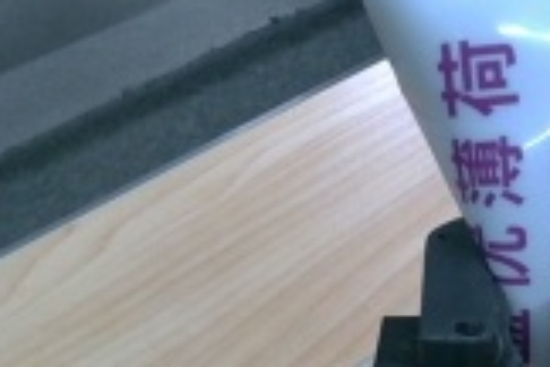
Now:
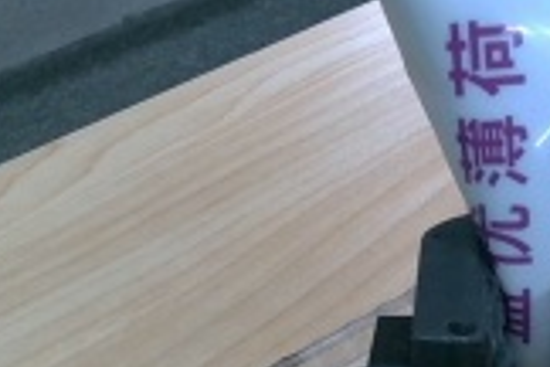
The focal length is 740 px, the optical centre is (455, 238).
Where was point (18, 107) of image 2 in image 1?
[24, 183]
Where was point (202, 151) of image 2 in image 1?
[205, 224]
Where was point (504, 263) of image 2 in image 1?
moved
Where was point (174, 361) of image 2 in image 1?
out of view
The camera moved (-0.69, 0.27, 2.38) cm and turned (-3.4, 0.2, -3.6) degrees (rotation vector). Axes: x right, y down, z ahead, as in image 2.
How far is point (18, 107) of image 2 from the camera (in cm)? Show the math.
In image 1: (24, 183)
Lens distortion: small
Without the rotation = (24, 183) rotated by (3.4, -0.2, 3.6) degrees = (23, 111)
Parallax in x = 23 - 18 = 5 px, too small to triangulate
Depth: about 111.2 cm
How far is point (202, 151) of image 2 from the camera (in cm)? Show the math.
In image 1: (205, 224)
Lens distortion: small
Without the rotation = (205, 224) rotated by (3.4, -0.2, 3.6) degrees = (204, 164)
Parallax in y = 164 - 151 = 13 px
Pixels from centre = 164 - 238 = -74 px
Depth = (focal length * move down - pixels from centre * move ahead) / parallax = (740 * 0.27 - (-74) * 2.38) / 13 = (199.8 - (-176.12)) / 13 = 375.92 / 13 = 28.9 cm
